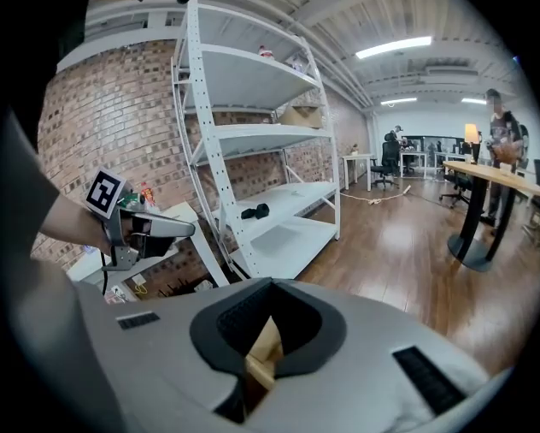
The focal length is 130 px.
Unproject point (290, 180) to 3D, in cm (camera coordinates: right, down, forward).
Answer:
(24.7, -41.8, 147.3)

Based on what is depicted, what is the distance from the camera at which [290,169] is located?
4.487 ft

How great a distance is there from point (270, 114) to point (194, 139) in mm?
863

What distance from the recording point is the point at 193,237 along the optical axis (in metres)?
0.44

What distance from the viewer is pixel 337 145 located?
7.437 ft

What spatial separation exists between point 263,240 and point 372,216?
4.815ft

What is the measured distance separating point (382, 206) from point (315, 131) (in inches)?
68.71

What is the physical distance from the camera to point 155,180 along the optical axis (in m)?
0.72

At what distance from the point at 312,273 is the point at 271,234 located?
1.780ft

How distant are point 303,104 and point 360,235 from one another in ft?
4.30

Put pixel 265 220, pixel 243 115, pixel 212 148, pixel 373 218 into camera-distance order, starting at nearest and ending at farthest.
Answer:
1. pixel 212 148
2. pixel 265 220
3. pixel 243 115
4. pixel 373 218

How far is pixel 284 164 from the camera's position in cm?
139.9

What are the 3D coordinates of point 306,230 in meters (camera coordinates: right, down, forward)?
(0.353, 0.138, 1.224)

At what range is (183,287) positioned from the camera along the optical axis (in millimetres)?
932

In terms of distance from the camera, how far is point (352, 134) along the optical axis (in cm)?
277.5

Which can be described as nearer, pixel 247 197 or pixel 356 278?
pixel 356 278

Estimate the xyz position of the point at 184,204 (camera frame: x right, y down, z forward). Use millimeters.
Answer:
(-550, -72, 745)

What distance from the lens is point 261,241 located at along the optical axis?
1.22m

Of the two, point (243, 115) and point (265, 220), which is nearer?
point (265, 220)

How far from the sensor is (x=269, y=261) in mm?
947

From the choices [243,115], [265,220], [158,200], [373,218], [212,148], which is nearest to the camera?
[212,148]

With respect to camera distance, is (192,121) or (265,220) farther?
(192,121)

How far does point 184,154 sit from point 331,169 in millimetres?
2258
